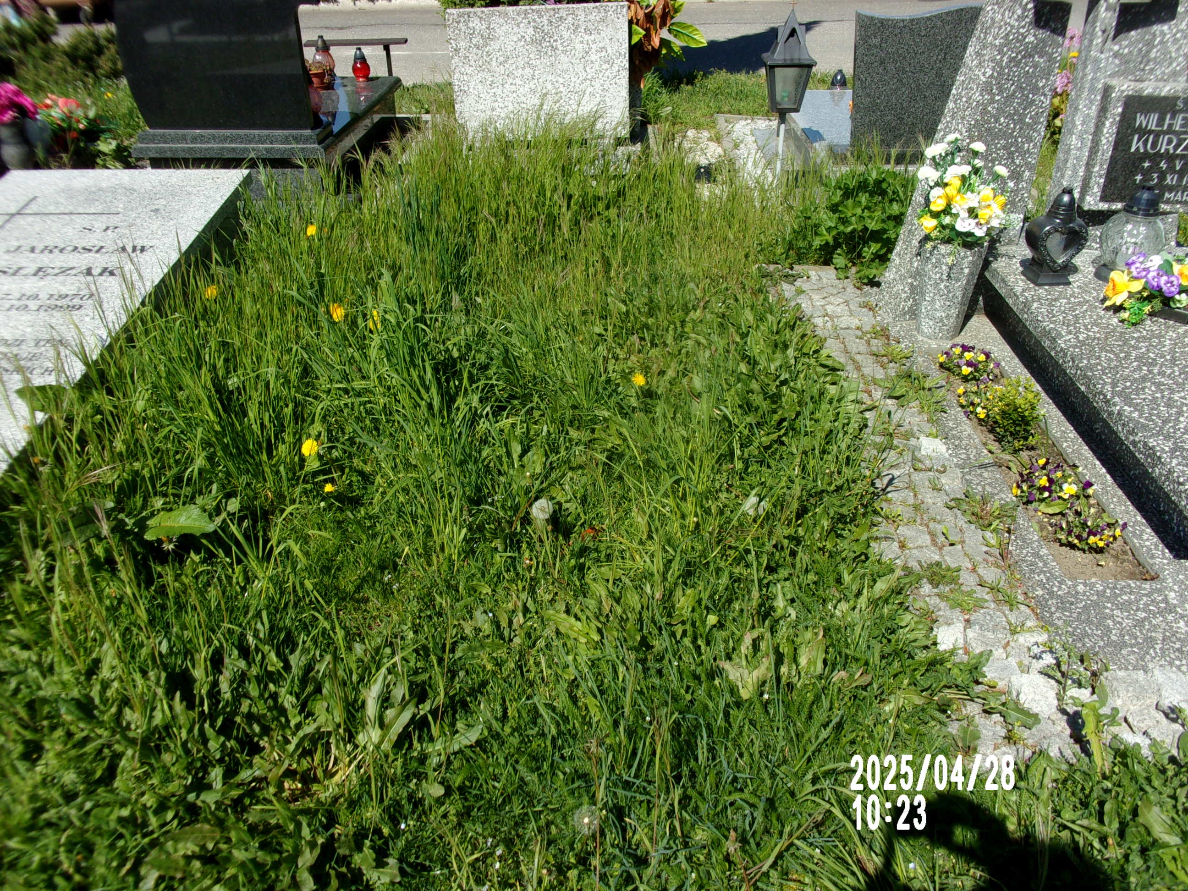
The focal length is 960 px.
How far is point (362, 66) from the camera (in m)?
6.041
